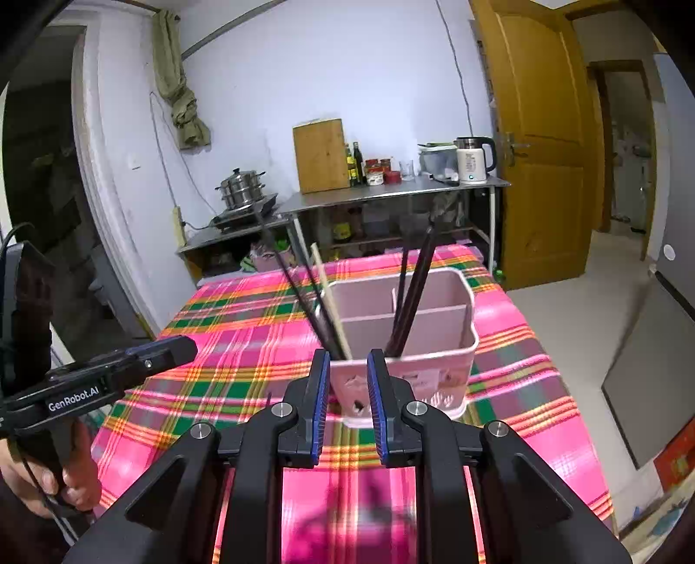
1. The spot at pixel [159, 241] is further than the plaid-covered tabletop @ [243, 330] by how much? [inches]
Roughly 27.4 in.
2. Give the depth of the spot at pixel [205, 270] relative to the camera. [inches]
Roughly 60.1 in.
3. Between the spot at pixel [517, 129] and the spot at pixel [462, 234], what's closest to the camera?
The spot at pixel [517, 129].
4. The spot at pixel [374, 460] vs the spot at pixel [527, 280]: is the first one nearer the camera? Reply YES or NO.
YES.
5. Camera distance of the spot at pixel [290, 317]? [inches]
Roughly 19.9 in.
